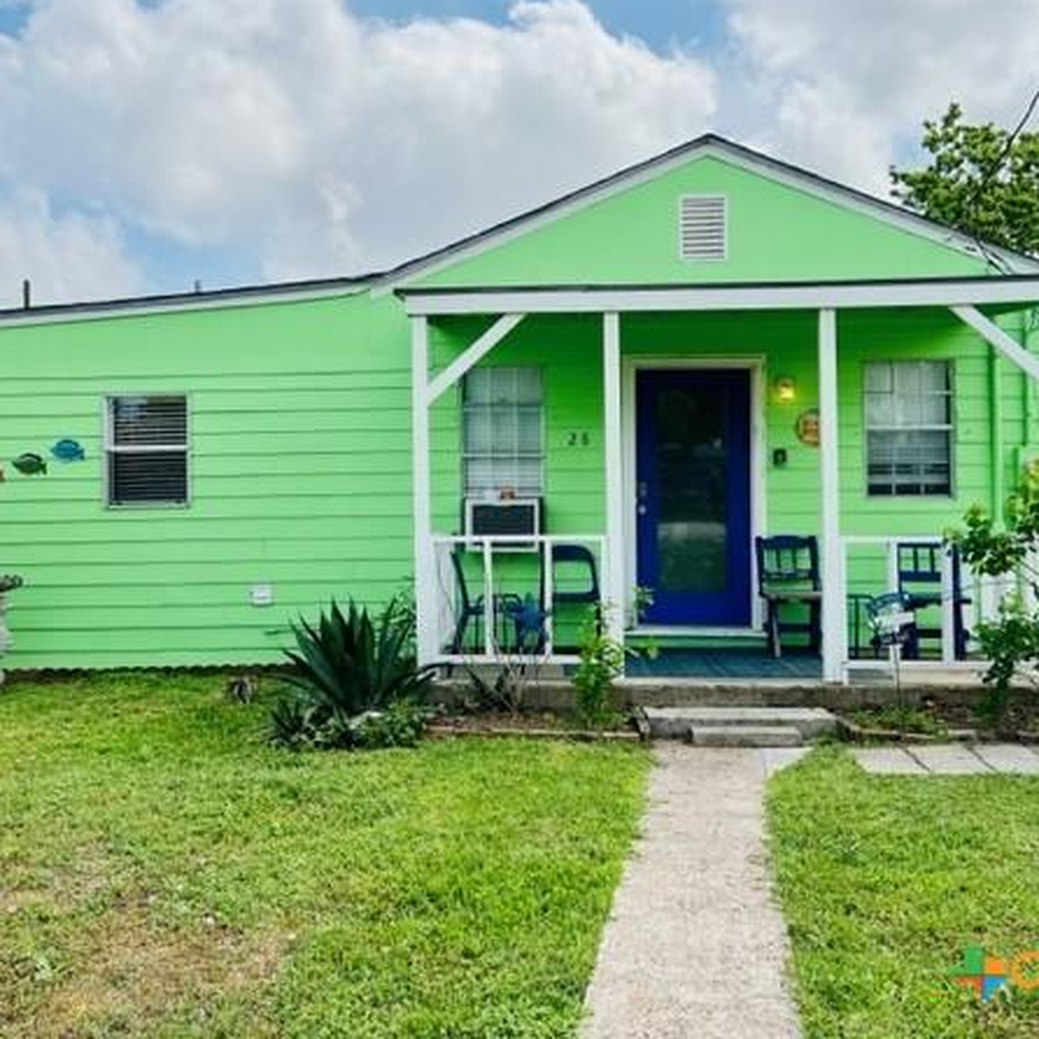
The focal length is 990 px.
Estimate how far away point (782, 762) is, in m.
5.420
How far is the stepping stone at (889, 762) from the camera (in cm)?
522.7
